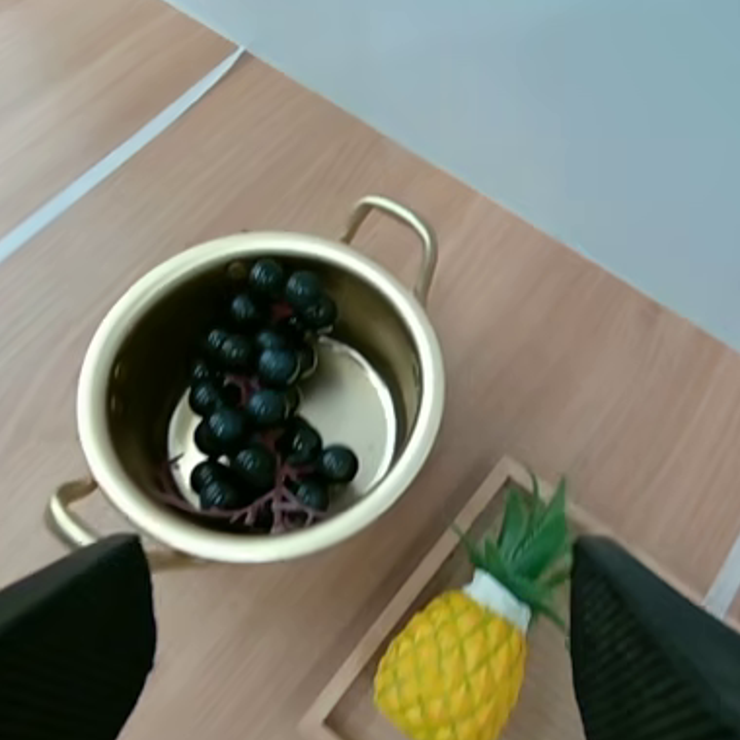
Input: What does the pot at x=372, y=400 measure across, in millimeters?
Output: Something like 163 millimeters.
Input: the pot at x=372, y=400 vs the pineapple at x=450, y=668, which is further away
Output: The pot is deeper.
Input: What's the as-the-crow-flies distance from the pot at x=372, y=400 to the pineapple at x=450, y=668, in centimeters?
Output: The distance is about 15.6 centimeters.
